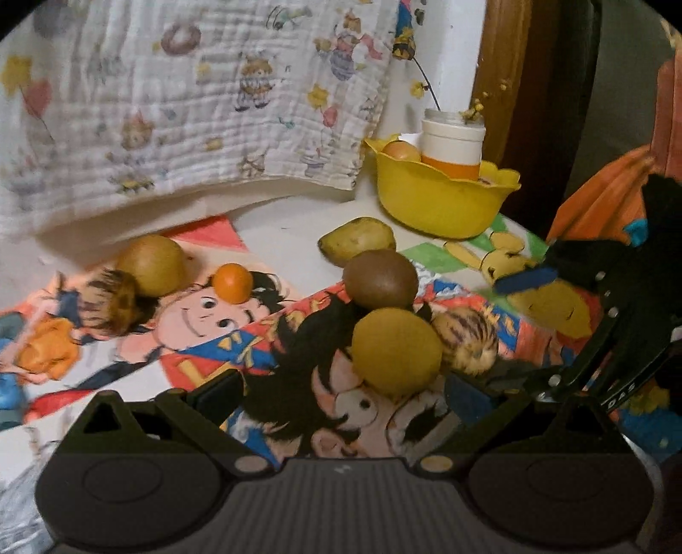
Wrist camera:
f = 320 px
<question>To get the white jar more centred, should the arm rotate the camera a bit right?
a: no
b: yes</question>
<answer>b</answer>
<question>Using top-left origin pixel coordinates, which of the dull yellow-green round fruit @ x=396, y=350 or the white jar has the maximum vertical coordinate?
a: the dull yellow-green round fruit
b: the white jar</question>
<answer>a</answer>
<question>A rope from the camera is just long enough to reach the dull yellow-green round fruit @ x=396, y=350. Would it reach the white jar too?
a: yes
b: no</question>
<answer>b</answer>
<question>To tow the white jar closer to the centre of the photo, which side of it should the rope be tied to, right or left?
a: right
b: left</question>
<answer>b</answer>
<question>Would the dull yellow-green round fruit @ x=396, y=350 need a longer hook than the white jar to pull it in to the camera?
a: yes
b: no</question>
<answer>b</answer>
